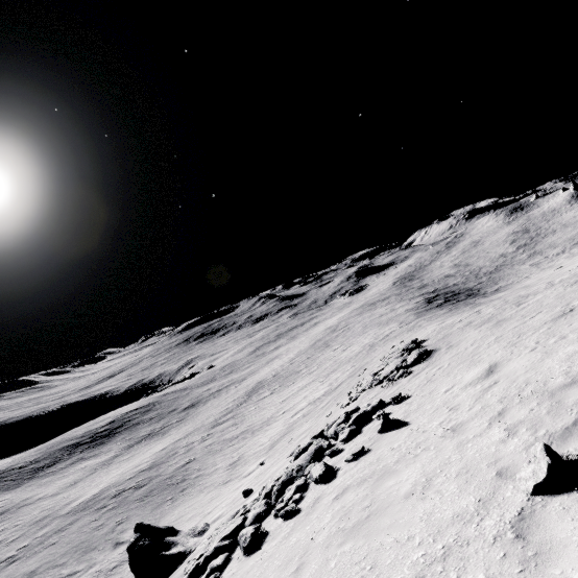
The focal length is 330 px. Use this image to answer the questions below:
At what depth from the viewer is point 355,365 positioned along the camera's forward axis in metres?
32.1

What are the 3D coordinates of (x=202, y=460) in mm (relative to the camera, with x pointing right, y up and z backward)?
(-7275, -14575, -27440)

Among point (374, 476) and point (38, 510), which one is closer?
point (374, 476)

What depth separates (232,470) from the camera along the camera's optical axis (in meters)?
23.5

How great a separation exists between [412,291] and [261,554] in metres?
73.3

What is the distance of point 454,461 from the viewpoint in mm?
6737

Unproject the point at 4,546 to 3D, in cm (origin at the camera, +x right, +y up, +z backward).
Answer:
(-2319, -2107, -2588)

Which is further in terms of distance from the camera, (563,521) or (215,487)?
(215,487)

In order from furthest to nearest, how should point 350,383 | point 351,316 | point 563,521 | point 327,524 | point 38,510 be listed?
point 351,316 → point 38,510 → point 350,383 → point 327,524 → point 563,521

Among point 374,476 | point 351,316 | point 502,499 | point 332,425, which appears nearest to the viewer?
point 502,499

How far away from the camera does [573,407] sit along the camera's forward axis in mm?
6153

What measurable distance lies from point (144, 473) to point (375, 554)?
102ft

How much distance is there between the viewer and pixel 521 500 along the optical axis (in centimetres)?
471

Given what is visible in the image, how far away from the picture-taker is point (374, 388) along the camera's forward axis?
62.3 ft

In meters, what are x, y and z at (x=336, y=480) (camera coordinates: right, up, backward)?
(1.38, -5.64, -9.61)

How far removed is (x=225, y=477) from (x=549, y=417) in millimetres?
21707

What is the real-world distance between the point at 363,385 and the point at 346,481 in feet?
39.3

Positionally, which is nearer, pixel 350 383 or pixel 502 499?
pixel 502 499

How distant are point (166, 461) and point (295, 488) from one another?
25.0 m

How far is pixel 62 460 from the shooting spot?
49797 mm

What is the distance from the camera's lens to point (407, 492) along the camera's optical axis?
21.8 feet

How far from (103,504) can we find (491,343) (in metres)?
30.3

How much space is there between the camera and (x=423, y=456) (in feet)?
25.5
